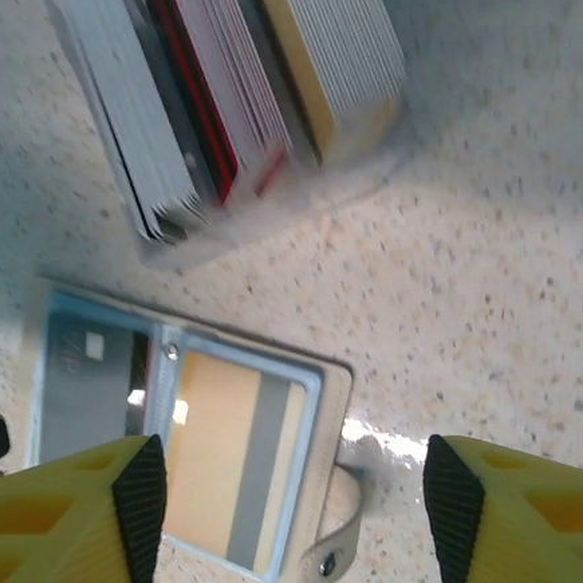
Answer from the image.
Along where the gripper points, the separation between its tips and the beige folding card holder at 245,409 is 3.8 in.
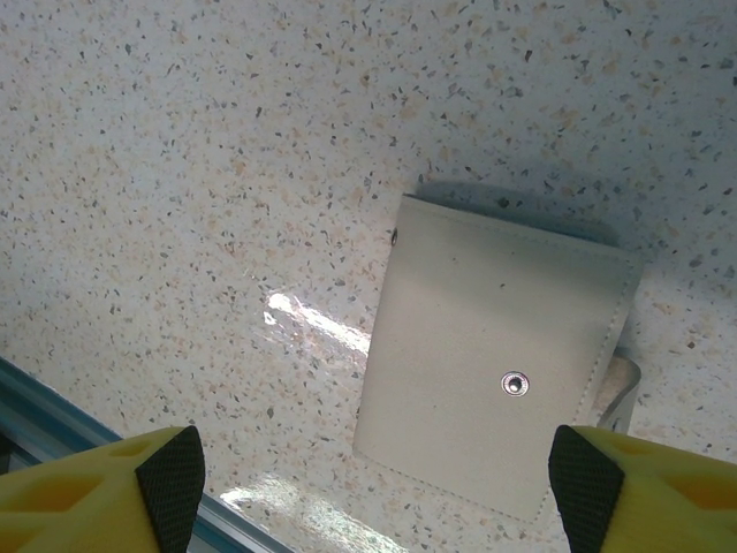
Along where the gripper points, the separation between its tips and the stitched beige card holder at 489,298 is 2.5 in.
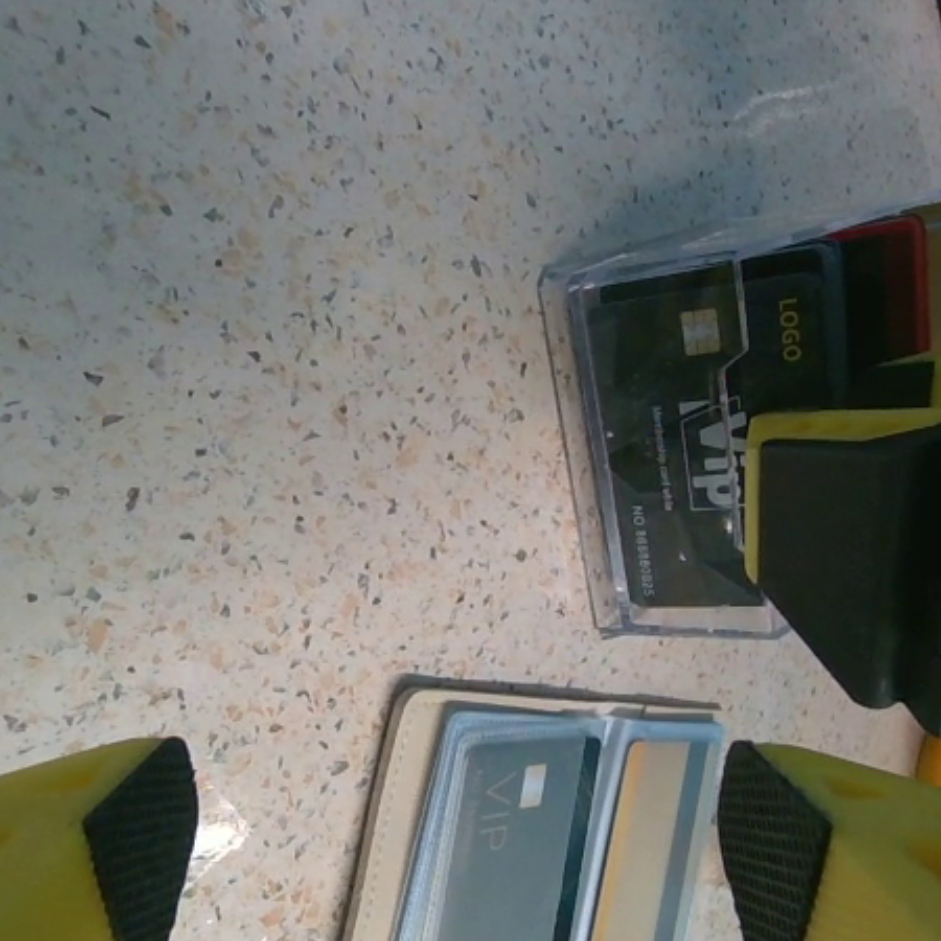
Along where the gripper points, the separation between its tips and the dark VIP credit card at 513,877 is 2.8 in.
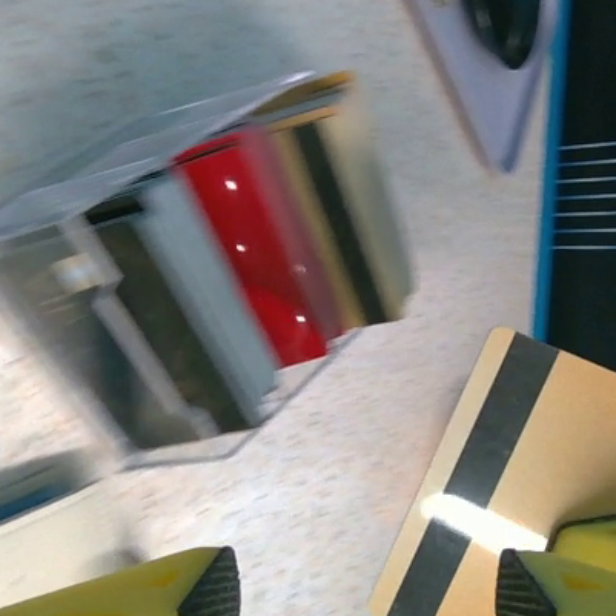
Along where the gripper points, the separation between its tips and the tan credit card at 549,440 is 2.4 in.
